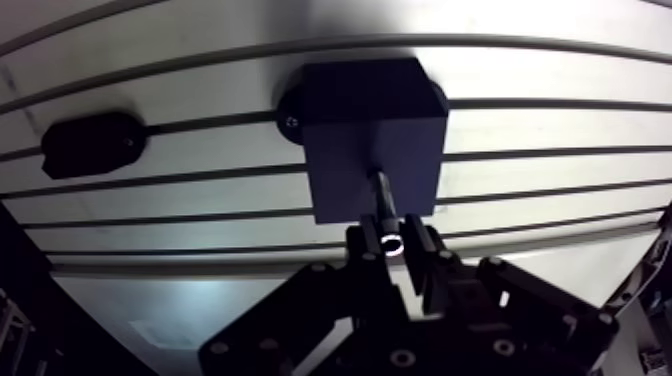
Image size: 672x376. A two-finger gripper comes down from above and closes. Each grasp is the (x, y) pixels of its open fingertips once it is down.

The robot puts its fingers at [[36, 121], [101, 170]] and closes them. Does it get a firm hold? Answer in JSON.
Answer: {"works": false, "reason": "slips"}

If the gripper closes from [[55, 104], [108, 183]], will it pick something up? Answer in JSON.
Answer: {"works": true}

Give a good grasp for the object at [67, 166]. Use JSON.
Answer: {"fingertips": [[65, 105], [117, 179]]}

